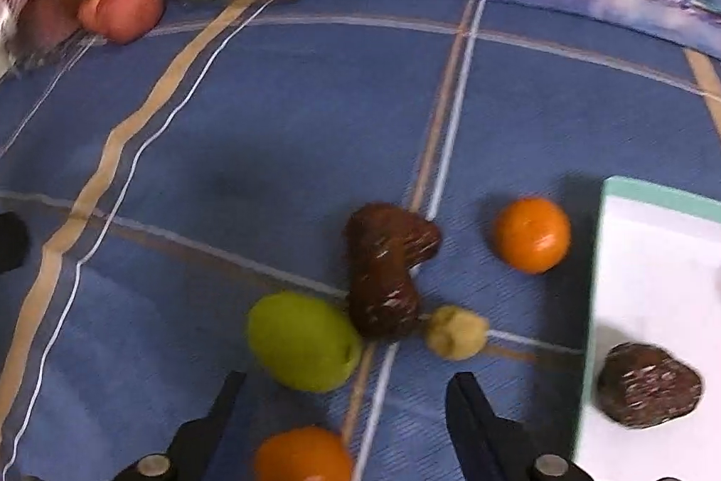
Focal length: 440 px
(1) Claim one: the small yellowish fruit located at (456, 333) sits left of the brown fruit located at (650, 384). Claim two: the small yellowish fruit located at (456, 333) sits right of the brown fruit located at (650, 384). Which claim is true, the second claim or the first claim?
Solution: The first claim.
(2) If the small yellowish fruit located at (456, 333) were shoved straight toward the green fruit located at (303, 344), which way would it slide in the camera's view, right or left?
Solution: Left.
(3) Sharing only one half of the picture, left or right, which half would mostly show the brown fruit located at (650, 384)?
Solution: Right.
